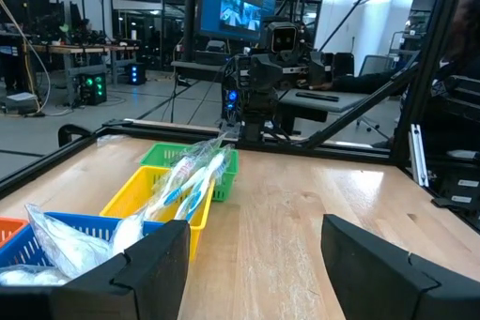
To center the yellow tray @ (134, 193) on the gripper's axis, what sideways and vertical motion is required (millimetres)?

left 136 mm, down 115 mm

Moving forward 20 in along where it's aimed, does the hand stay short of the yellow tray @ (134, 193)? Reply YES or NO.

NO

